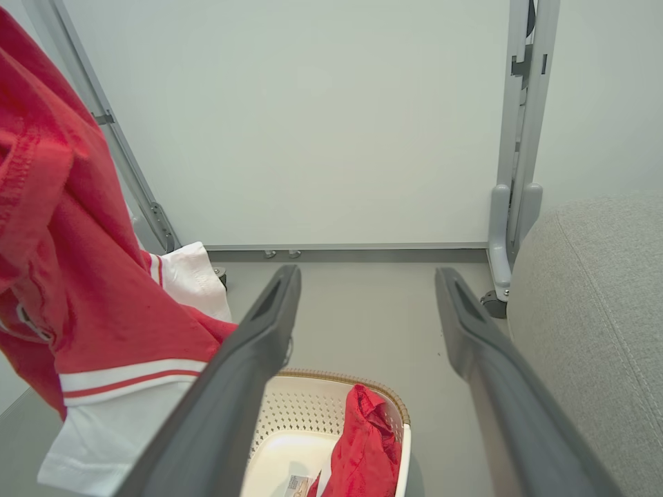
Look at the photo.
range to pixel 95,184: 6.4in
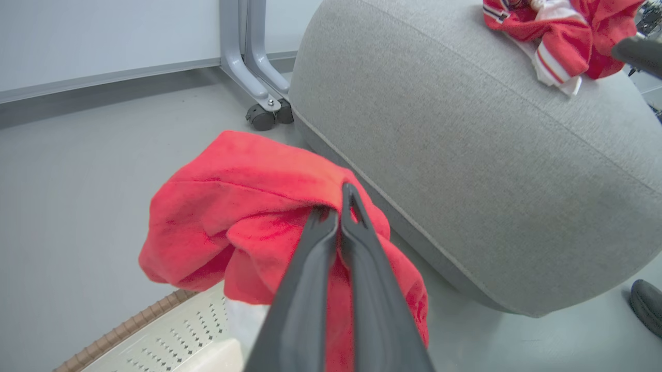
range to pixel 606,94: 10.8in
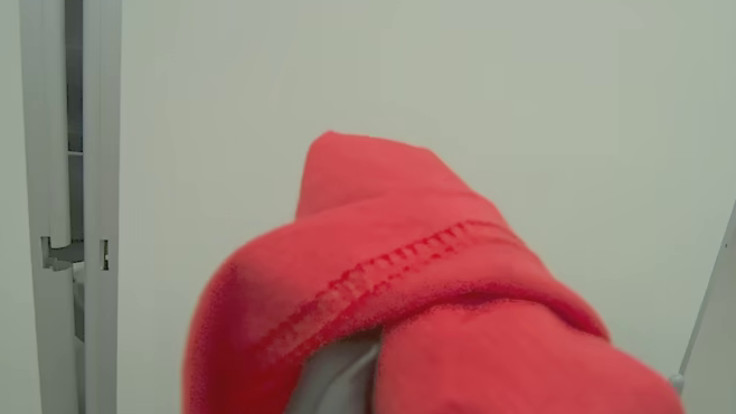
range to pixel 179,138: 23.4in
